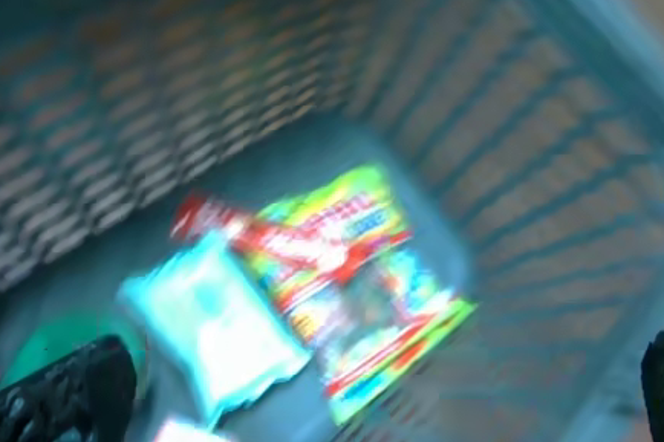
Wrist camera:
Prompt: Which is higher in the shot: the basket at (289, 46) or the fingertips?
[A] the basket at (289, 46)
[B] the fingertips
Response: [A]

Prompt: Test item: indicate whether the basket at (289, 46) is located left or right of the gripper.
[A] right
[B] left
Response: [B]

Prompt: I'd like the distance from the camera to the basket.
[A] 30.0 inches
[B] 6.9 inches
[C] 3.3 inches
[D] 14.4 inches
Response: [D]

